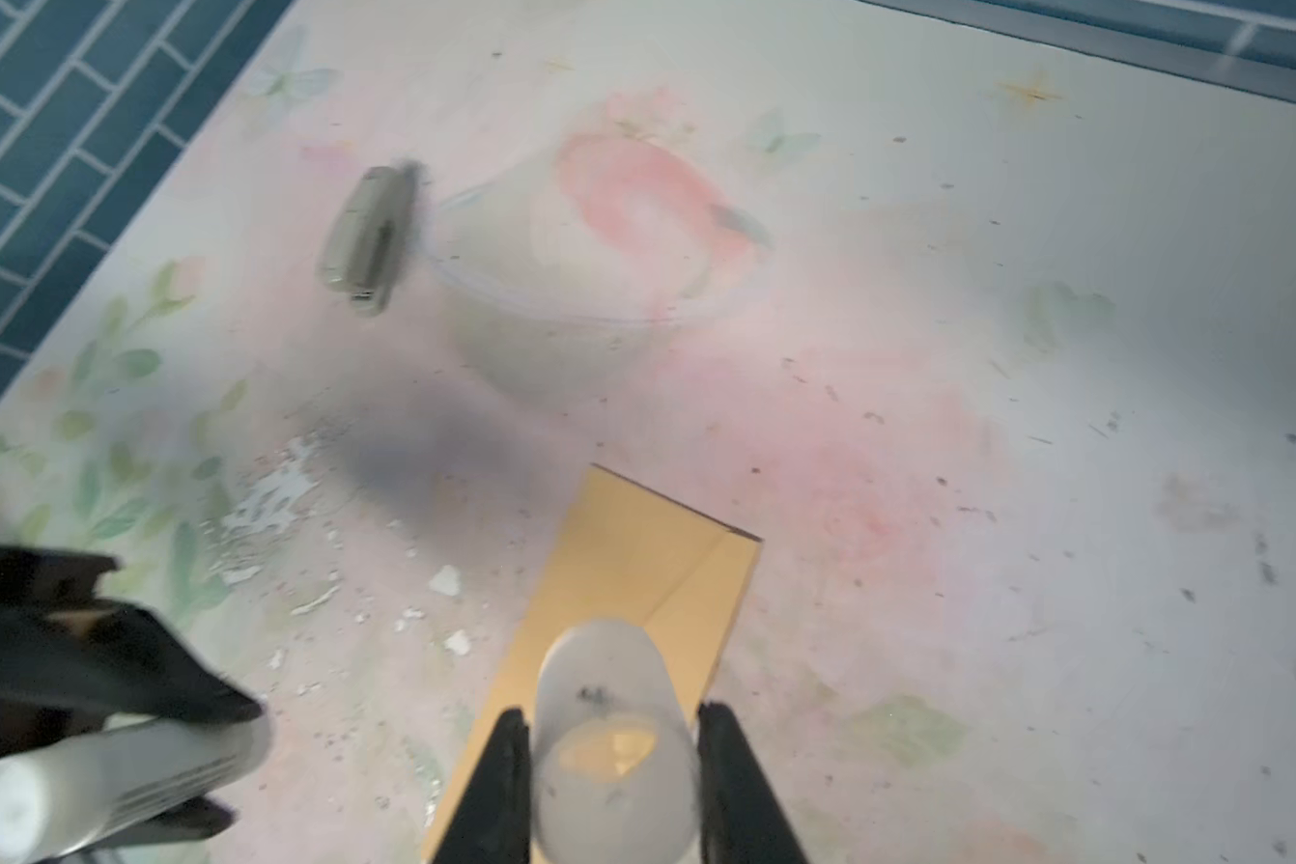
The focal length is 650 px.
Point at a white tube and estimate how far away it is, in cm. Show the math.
Position in the image: (53, 796)
Endpoints: (88, 734), (123, 828)
Span in the image = sqrt((123 - 88)^2 + (828 - 734)^2) = 100 px
True span ≈ 2.5 cm
Distance = focal length * true span / span in the image = 650 * 2.5 / 100 = 16.2 cm
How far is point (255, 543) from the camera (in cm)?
45.7
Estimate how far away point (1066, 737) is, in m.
0.294
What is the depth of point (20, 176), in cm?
59.0
